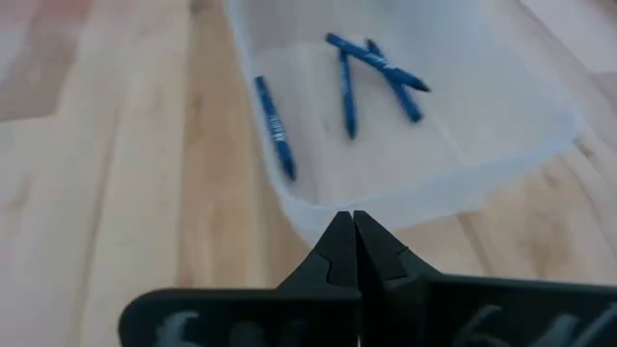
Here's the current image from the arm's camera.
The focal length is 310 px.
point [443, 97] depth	22.8 cm.
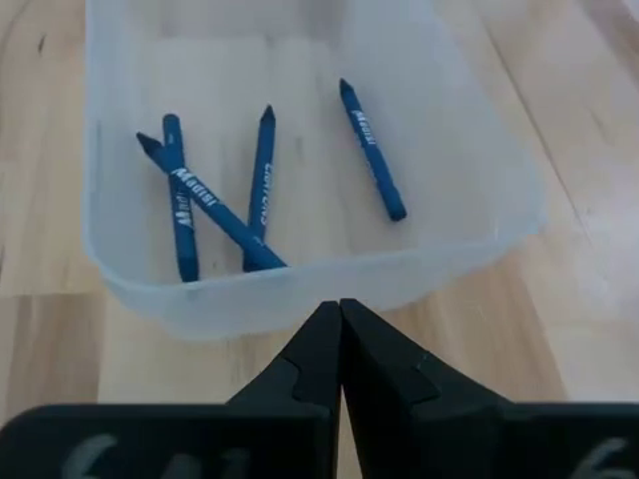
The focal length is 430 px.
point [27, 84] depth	19.6 cm.
